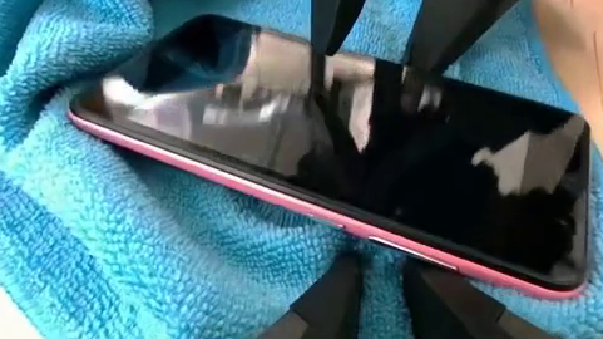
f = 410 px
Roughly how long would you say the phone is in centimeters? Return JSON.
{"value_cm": 13.5}
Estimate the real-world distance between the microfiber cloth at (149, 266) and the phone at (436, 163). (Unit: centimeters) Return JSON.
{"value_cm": 7.4}
